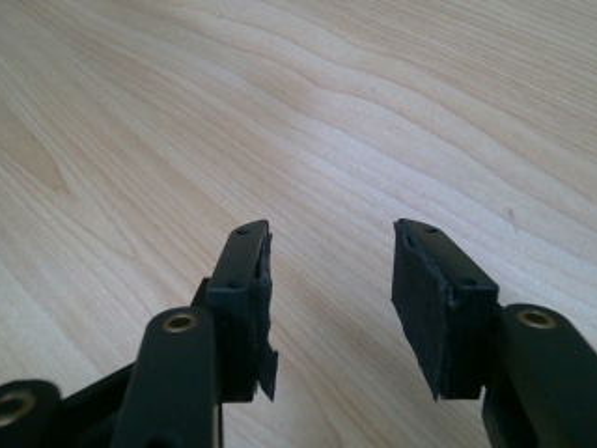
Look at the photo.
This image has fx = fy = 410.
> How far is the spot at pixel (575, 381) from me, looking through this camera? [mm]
Close to 55 millimeters.
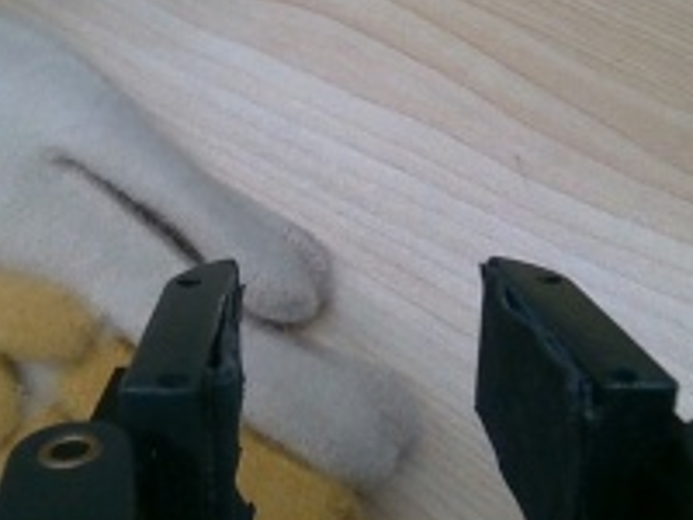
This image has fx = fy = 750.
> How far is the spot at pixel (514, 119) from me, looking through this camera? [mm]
Close to 200 millimeters.
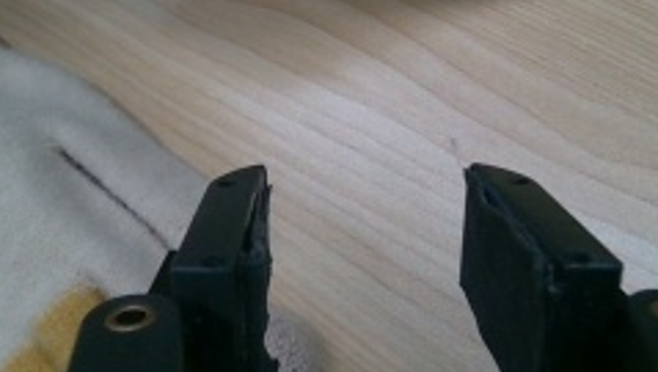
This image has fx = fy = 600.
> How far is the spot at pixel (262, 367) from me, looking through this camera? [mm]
Close to 84 millimeters.
